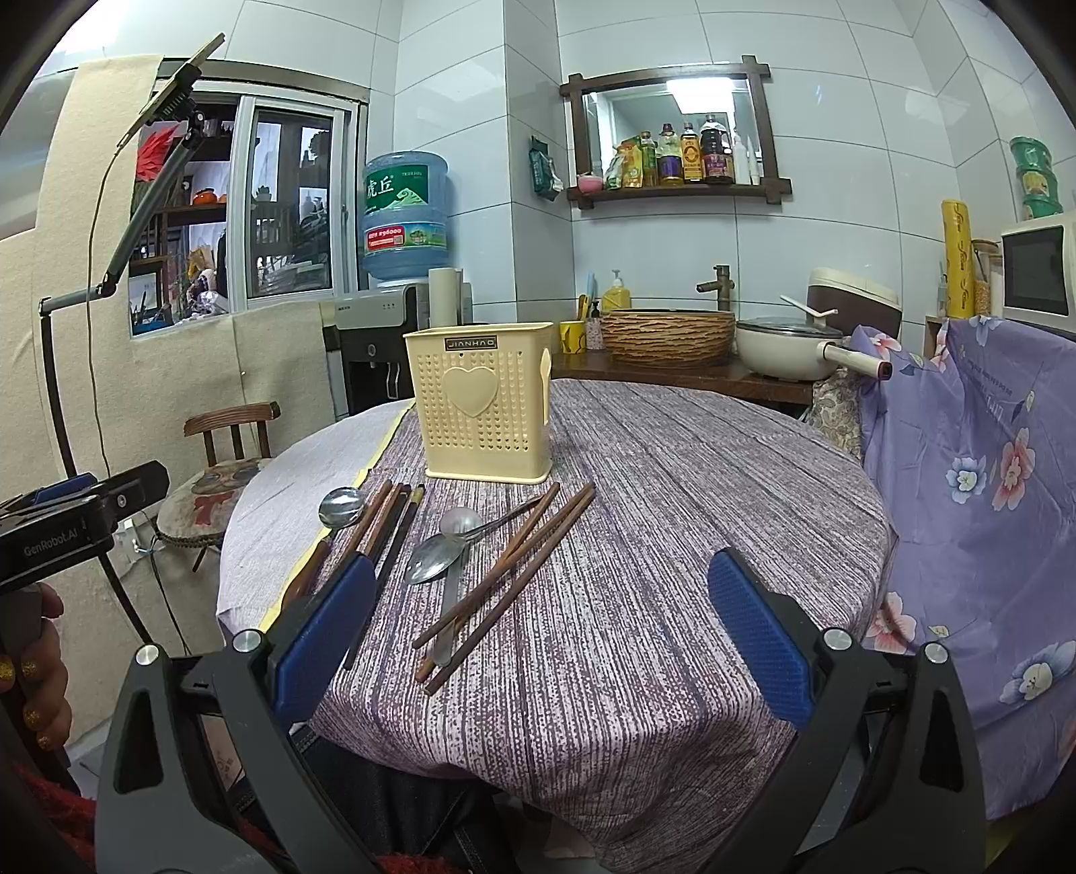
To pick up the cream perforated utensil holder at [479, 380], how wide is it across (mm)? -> I'd say 133 millimeters.
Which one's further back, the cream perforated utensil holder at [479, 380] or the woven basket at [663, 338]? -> That's the woven basket.
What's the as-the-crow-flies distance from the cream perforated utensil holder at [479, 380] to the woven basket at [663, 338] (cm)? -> Approximately 67.6 centimeters.
